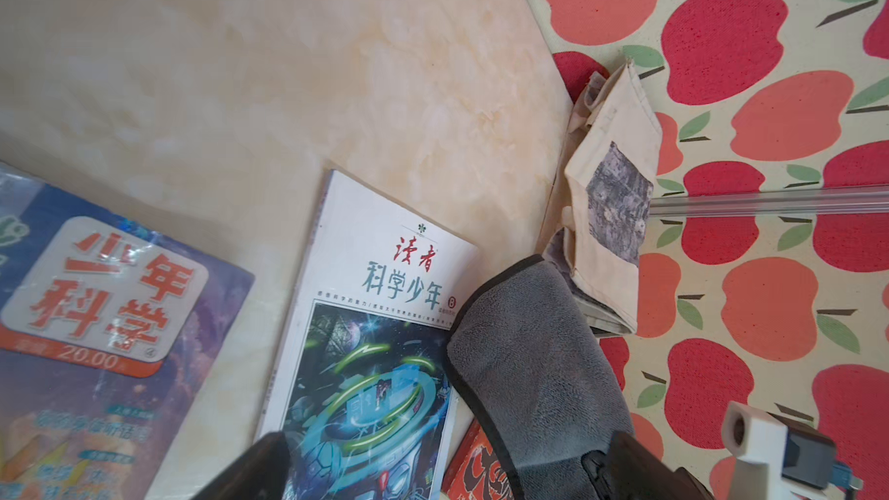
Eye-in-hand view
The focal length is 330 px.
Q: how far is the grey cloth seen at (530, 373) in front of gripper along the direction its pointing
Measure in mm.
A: 126
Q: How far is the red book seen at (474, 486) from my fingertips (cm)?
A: 31.5
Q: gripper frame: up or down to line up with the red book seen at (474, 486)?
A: down
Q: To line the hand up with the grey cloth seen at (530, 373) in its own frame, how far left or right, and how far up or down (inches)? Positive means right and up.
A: (+2.5, -3.9)
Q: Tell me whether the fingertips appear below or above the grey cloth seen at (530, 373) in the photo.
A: below
